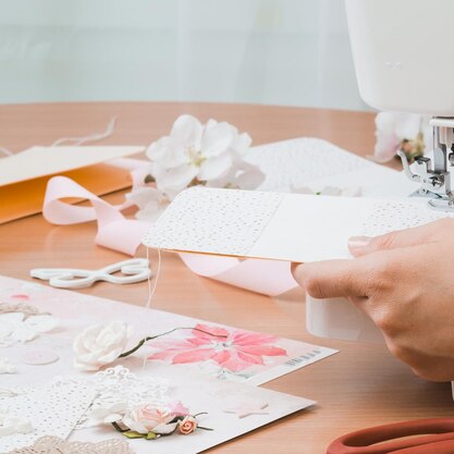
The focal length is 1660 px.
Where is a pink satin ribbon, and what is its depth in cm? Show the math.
Pixel: (136, 230)
Edges: (47, 191), (289, 289)
Apparent size = sqrt((289 - 47)^2 + (289 - 191)^2) = 261 px
Actual size: about 17.8 cm
Depth = focal length * actual size / apparent size = 1660 * 17.8 / 261 = 113.2 cm
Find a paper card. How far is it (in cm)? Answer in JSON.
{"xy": [280, 223], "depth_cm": 93.4}
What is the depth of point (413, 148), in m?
1.308
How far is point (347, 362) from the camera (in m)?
0.940
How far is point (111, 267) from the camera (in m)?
1.083
